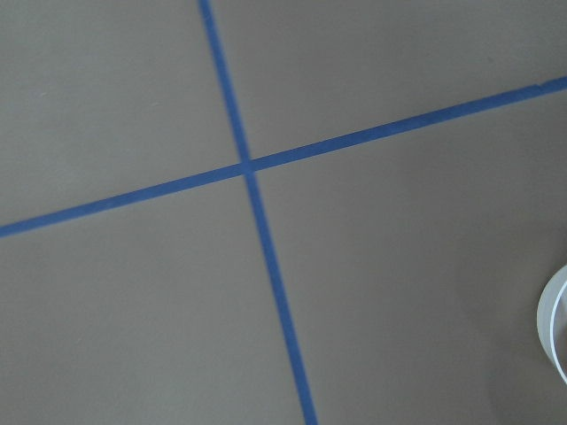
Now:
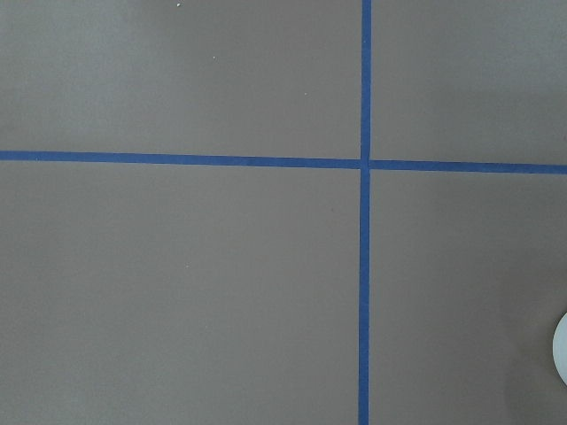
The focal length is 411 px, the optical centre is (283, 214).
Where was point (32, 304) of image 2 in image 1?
out of view
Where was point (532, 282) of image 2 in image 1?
[492, 256]
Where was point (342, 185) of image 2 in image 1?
[227, 200]
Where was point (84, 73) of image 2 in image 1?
out of view
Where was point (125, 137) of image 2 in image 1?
out of view
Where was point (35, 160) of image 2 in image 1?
out of view
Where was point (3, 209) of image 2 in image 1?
out of view
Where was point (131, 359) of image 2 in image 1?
out of view
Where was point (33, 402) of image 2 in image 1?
out of view
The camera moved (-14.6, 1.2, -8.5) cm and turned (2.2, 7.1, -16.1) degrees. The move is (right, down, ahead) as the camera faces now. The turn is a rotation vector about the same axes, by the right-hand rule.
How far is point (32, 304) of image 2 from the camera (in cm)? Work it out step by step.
Match in image 1: out of view, so can't triangulate
Estimated depth ≈ 41.6 cm
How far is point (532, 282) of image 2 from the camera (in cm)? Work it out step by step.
Match in image 1: (492, 256)
Lens distortion: small
With the camera's turn undone = (492, 256) rotated by (-2.2, -7.1, 16.1) degrees = (413, 316)
Parallax in x = 413 - 532 = -119 px
Pixels from centre = 413 - 283 = 130 px
Depth = (focal length · move right - pixels from centre · move ahead) / parallax = (411 · (-14.6) - 130 · (-8.5)) / (-119) = (-6000.6 - (-1105)) / (-119) = -4895.6 / (-119) = 41.1 cm
